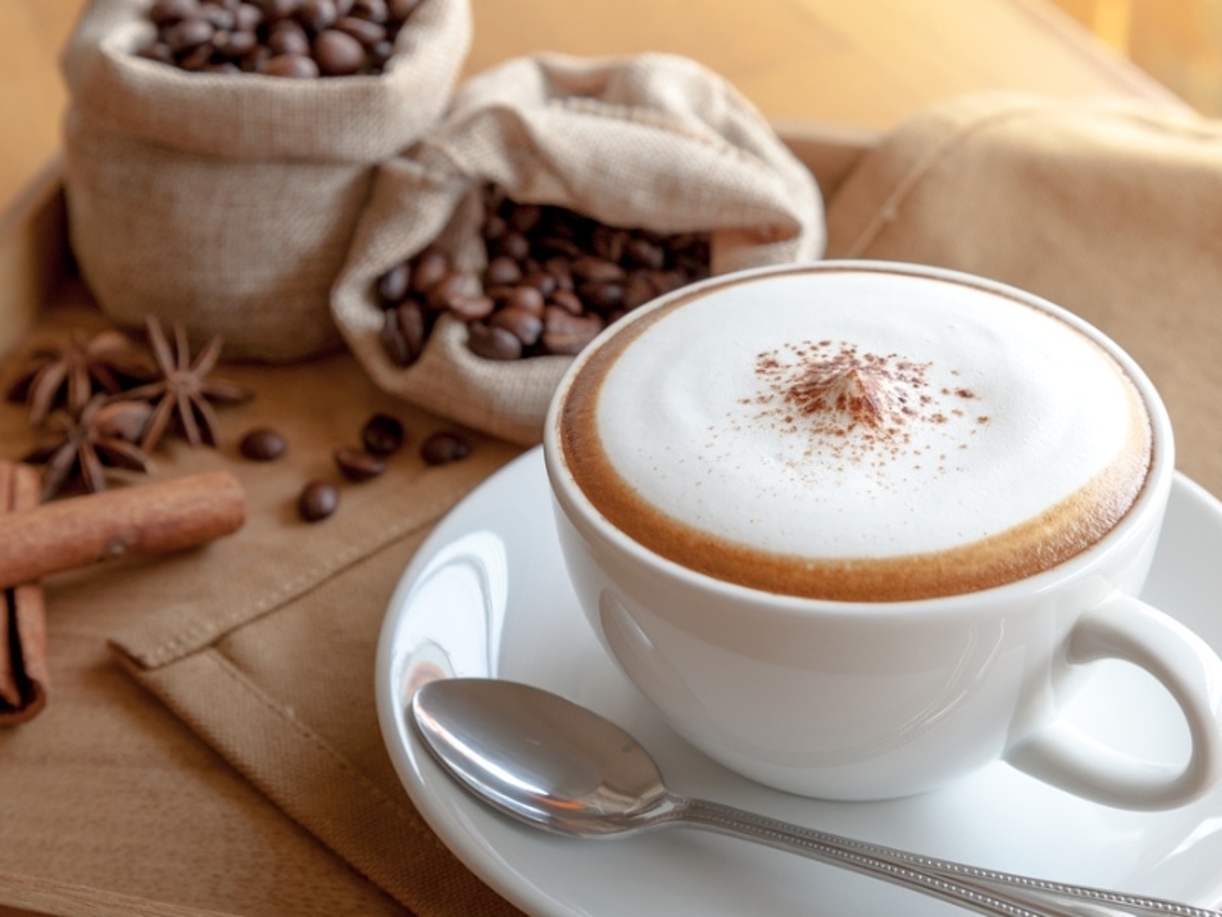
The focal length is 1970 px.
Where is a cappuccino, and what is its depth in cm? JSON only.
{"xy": [854, 433], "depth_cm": 30.5}
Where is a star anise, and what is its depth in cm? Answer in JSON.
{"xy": [185, 388], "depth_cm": 42.7}
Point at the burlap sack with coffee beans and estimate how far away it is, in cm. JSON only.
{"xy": [585, 170], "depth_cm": 43.2}
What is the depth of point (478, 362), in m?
0.42
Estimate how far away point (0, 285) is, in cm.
44.9
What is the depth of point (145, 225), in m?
0.44
